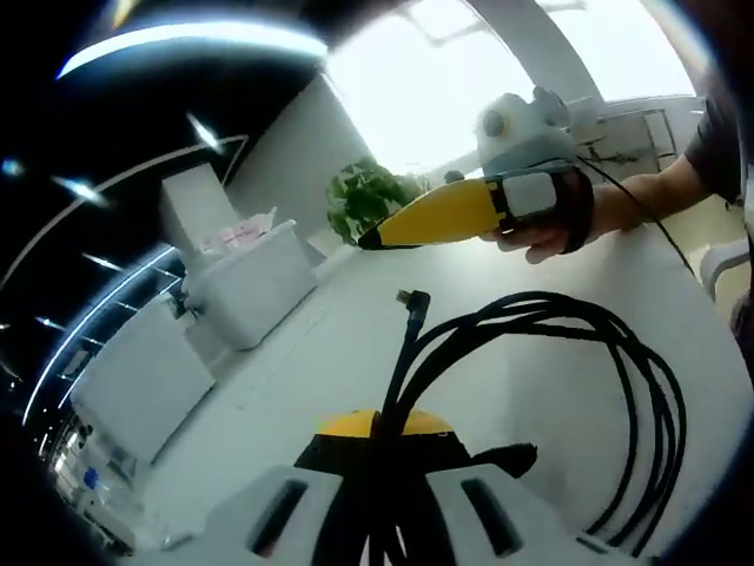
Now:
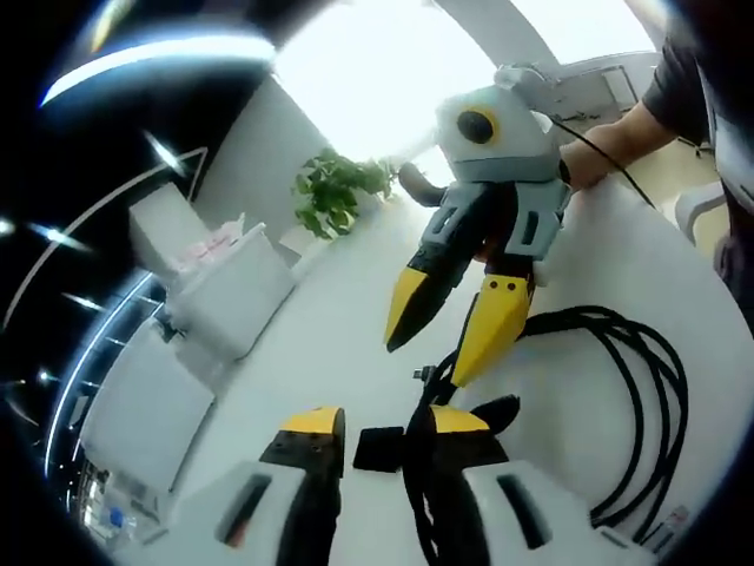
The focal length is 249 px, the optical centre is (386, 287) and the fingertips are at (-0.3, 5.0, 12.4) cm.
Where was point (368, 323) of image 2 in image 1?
[386, 337]
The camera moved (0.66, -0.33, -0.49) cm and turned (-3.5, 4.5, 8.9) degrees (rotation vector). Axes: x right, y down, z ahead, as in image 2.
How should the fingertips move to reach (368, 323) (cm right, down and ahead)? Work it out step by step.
Match in image 1: (386, 337)
Lens distortion: small
Without the rotation = (386, 337) rotated by (3.5, -4.5, -8.9) degrees = (373, 322)
Disparity in x = 373 - 368 = 5 px, too small to triangulate
Depth by eye ≈ 31.6 cm
Right of the camera = (x - centre x) · depth / focal length = (368 - 386) · 31.6 / 249 = -2.3 cm
Down from the camera = (y - centre y) · depth / focal length = (323 - 287) · 31.6 / 249 = 4.6 cm
From the fingertips = (right, down, depth) - fingertips = (-2.3, 4.6, 31.6) - (-0.3, 5.0, 12.4) = (-2.0, -0.4, 19.2) cm
Would the fingertips close on that exact spot? no
